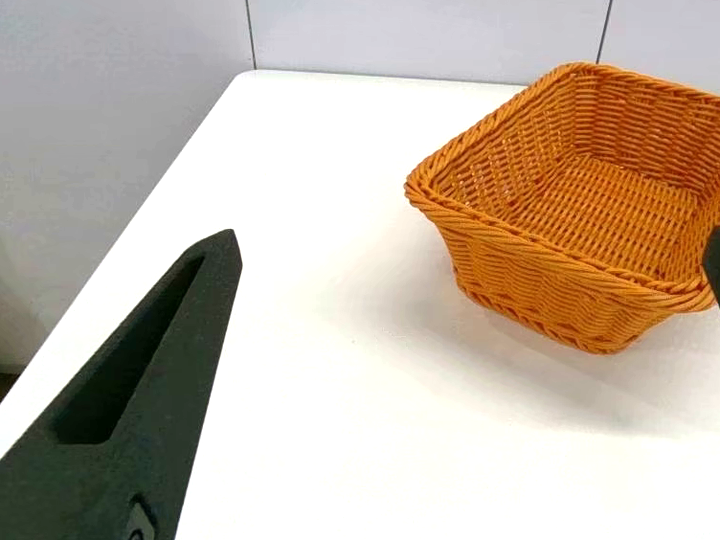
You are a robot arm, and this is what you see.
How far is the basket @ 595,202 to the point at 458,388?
Close to 246 mm.

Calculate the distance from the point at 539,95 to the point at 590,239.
126 mm or so.

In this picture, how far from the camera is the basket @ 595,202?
It's roughly 516 mm from the lens.

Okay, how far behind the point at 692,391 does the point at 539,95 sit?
The gap is 136 mm.

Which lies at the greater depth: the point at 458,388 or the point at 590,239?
The point at 590,239, by depth.

